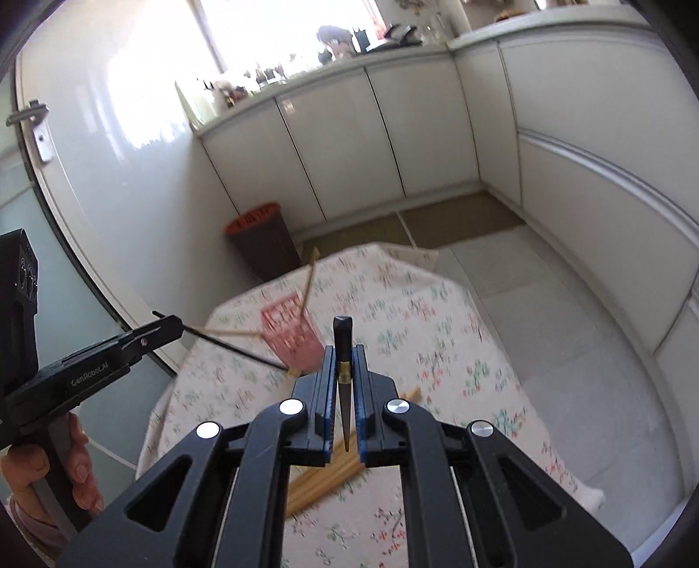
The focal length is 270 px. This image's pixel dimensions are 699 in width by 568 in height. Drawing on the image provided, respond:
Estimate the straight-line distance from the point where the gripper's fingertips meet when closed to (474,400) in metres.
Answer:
0.25

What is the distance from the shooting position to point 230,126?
0.97 m

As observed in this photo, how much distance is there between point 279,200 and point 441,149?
806mm

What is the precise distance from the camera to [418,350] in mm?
382

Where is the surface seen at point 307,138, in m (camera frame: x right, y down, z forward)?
(-0.161, -0.655, 1.035)

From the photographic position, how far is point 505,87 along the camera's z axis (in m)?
0.58

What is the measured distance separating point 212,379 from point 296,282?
28.6cm

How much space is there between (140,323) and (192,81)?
4.186ft

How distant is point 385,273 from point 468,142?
3.158ft

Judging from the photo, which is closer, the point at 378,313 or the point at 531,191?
the point at 378,313

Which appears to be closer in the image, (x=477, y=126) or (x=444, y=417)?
(x=444, y=417)

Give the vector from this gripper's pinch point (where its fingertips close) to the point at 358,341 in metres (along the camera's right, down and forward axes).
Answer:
(0.021, 0.049, 0.305)

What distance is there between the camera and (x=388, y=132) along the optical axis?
3.357ft

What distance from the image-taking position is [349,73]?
84.7 centimetres

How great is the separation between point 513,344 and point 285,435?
0.69 m

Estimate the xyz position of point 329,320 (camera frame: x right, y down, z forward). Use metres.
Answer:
(-0.029, 0.057, 0.497)

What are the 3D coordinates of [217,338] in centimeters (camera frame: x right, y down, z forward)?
(-29.7, 11.5, 57.3)

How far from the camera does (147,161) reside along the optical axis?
2.144 feet

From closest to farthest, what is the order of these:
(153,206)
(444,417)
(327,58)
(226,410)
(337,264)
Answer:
(444,417), (226,410), (337,264), (153,206), (327,58)

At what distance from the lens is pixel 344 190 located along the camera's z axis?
1206 mm

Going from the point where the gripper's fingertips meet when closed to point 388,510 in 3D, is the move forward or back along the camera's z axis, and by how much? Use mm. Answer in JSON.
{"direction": "forward", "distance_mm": 93}

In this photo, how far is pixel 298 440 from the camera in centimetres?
6.5

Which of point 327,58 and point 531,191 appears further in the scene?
point 327,58

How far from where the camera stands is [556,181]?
0.56 meters

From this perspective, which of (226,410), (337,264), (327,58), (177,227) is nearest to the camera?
(226,410)

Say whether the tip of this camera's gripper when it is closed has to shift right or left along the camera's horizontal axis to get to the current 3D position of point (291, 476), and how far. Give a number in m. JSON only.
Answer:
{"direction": "left", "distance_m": 0.071}

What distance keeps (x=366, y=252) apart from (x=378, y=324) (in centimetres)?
20.7
